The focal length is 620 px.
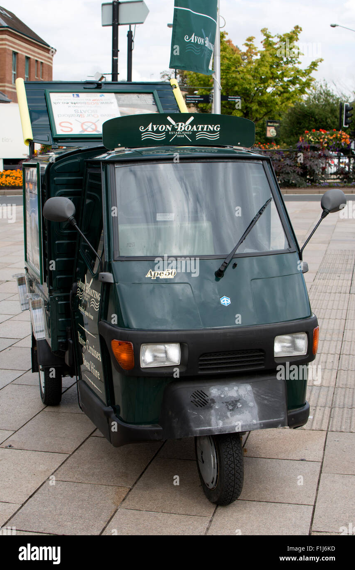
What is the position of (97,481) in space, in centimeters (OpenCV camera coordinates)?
(-55, 135, 429)

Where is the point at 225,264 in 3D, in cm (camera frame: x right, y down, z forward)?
(30, -13, 388)

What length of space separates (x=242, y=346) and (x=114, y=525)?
1.32 metres

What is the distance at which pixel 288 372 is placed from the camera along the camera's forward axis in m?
3.93

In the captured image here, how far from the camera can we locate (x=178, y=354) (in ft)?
12.1

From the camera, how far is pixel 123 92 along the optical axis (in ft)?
21.6

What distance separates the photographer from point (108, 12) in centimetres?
1239

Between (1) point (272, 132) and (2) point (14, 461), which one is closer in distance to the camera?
(2) point (14, 461)

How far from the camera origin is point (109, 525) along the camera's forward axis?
12.2ft

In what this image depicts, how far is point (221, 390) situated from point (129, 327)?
669 millimetres

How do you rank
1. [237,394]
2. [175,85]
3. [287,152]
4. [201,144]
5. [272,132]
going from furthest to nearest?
[272,132], [287,152], [175,85], [201,144], [237,394]

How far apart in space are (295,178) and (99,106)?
21.1 metres

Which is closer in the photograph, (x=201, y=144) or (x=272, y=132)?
(x=201, y=144)

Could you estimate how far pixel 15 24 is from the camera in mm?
60203

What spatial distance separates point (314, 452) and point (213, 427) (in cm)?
140

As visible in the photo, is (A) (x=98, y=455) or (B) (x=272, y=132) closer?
(A) (x=98, y=455)

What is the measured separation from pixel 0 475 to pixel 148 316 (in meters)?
1.70

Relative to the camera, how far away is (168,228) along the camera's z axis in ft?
13.4

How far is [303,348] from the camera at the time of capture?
396 cm

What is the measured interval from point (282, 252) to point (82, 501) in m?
2.08

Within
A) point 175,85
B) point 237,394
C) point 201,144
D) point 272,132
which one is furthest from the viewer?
point 272,132

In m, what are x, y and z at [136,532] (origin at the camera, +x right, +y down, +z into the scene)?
(-0.24, 1.45, 3.64)

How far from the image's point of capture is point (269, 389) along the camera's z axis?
12.5ft
